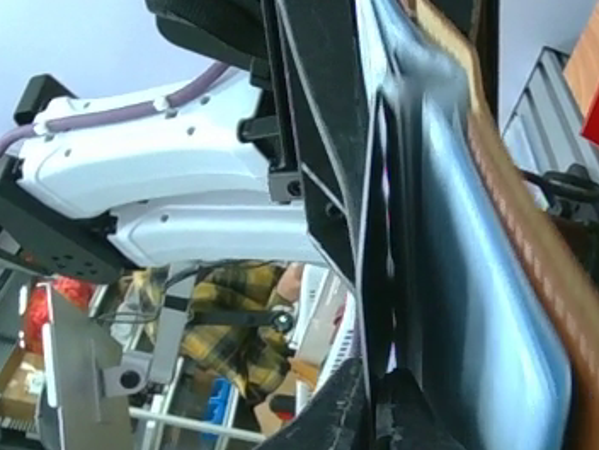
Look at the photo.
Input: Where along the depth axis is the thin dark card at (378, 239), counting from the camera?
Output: ~0.148 metres
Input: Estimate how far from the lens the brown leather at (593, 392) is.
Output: ~0.081 metres
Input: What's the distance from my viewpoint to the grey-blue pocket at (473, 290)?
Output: ~0.110 metres
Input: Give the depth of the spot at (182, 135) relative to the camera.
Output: ~0.409 metres
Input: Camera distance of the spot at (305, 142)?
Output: ~0.230 metres
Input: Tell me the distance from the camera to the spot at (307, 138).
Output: ~0.229 metres
